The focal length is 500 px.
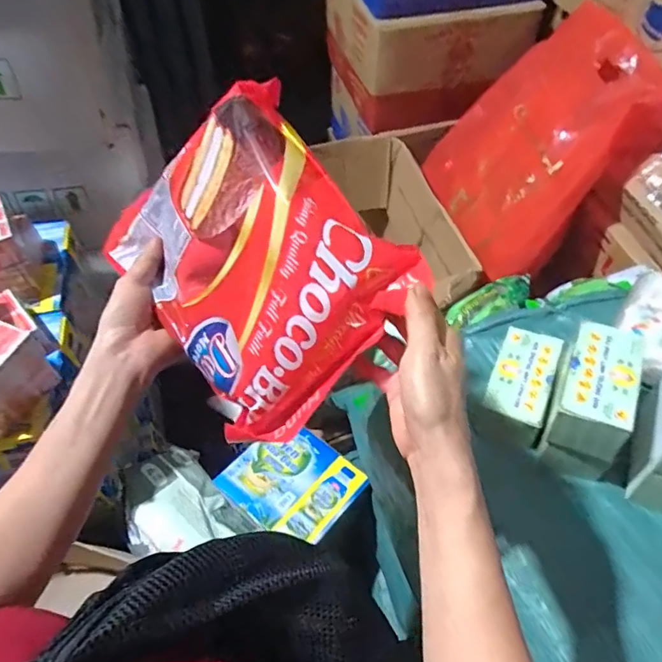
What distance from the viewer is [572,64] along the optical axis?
95.5cm

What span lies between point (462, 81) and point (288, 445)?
0.936 metres

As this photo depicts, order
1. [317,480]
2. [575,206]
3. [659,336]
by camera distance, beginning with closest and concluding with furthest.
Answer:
[659,336], [575,206], [317,480]

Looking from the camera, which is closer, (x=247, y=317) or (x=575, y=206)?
(x=247, y=317)

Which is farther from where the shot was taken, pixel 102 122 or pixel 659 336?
pixel 102 122

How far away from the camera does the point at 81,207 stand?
114.4 cm

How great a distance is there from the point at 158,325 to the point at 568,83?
35.57 inches

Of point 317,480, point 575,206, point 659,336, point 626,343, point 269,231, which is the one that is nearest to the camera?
point 269,231

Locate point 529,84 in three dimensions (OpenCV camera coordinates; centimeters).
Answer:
(40.6, -50.0, 105.9)

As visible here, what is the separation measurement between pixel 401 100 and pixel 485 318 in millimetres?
690

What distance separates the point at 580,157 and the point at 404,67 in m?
0.469

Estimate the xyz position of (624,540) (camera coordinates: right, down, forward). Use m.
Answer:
(0.338, 0.242, 0.560)

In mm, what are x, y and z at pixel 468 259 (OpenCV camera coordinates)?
(266, -135, 977)

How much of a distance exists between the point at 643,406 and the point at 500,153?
0.605 m

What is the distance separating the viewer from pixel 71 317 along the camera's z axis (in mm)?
1038

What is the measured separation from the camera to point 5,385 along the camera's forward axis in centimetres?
81.2

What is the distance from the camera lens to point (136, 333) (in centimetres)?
40.7

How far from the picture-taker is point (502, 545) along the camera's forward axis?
0.586 meters

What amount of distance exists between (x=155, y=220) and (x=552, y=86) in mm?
861

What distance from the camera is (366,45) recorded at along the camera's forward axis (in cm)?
106.2

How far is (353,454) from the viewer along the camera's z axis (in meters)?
1.189

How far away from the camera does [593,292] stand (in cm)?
79.3
